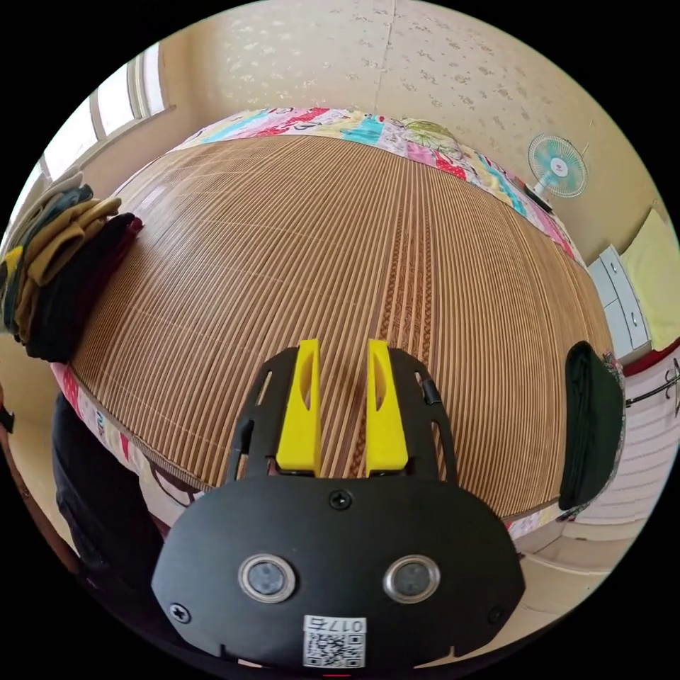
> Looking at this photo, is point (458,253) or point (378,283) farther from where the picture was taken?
Point (458,253).
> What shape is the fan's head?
Round
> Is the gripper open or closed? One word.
Open
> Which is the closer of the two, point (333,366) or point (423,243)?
That would be point (333,366).
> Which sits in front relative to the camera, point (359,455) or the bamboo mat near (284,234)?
Point (359,455), by the look of it.
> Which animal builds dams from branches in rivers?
The beaver
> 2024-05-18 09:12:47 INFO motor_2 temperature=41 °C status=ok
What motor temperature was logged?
The logged motor temperature was 41 °C.
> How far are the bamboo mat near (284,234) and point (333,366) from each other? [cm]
Somewhere around 20.5 cm.
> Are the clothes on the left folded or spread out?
Folded and stacked
